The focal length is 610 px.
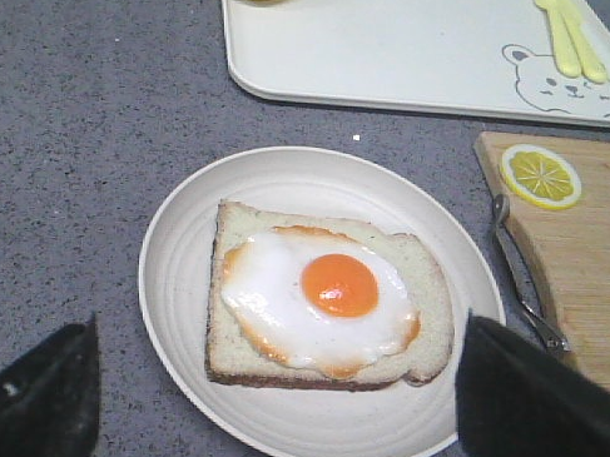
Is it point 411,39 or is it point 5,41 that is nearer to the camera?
point 5,41

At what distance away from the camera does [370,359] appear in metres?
0.309

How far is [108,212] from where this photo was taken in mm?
351

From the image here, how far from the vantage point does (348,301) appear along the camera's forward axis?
0.320m

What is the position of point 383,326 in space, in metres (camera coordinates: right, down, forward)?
(0.041, 0.050, 0.320)

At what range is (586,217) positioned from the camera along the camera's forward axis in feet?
1.402

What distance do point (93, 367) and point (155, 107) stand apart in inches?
13.32

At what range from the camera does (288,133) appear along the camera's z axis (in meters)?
0.429

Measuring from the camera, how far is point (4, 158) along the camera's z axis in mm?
357

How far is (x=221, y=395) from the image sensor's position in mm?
295

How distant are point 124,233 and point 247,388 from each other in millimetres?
114

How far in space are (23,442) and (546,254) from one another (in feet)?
1.203

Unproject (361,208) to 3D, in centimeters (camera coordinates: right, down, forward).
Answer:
(3.5, -1.3, 38.7)

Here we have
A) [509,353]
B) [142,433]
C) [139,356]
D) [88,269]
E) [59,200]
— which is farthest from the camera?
[59,200]

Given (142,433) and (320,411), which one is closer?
(142,433)

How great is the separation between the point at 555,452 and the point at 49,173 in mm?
337

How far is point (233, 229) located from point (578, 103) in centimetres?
34.9

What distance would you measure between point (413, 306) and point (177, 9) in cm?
31.2

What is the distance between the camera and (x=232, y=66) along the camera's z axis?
0.440 m

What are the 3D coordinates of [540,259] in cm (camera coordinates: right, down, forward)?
(14.6, 1.9, 39.1)

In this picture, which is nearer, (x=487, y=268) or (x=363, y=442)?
(x=363, y=442)

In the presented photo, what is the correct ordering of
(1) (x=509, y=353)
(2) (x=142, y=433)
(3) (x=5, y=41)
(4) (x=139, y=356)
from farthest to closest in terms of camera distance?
(3) (x=5, y=41), (4) (x=139, y=356), (2) (x=142, y=433), (1) (x=509, y=353)

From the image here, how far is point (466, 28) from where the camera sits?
0.568 meters
